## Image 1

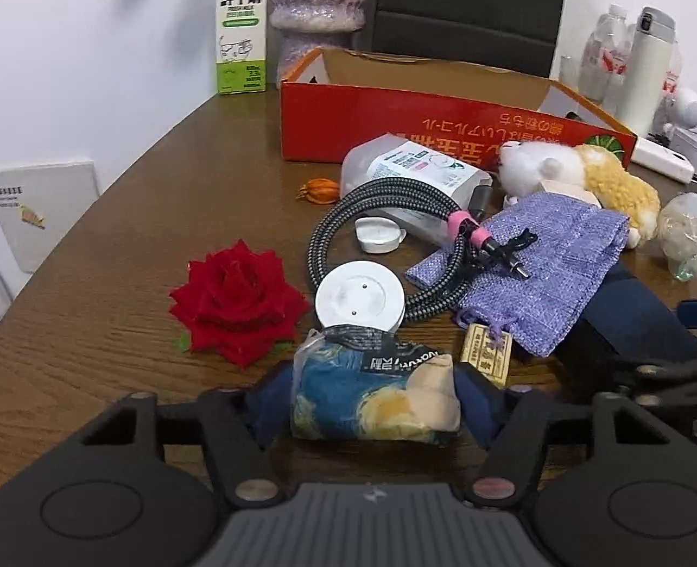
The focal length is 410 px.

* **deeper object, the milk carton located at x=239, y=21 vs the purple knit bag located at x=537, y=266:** the milk carton
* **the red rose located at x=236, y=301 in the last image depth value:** 6.6 inches
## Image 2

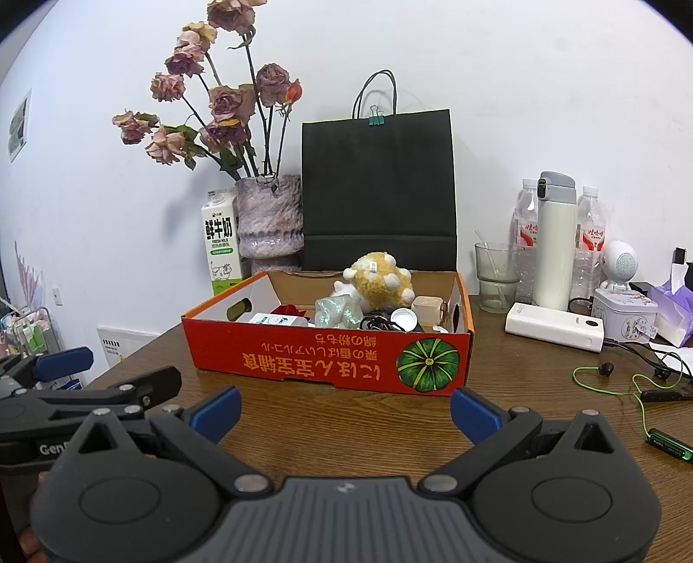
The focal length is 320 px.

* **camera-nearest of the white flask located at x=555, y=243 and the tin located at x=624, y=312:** the tin
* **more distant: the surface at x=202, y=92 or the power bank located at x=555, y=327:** the surface at x=202, y=92
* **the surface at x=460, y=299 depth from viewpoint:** 15.2 inches
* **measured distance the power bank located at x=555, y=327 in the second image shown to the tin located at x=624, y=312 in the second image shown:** 4.7 inches
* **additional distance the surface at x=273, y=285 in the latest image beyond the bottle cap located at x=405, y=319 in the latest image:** 8.0 inches
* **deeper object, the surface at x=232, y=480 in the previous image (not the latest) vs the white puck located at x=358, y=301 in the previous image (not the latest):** the white puck located at x=358, y=301 in the previous image (not the latest)
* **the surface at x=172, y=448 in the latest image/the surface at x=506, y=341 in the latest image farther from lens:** the surface at x=506, y=341 in the latest image
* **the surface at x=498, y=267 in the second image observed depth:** 18.3 inches
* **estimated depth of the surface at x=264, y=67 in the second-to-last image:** 20.4 inches
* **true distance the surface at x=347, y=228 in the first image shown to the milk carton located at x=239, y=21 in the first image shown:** 16.3 inches
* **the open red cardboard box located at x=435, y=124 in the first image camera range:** 12.2 inches
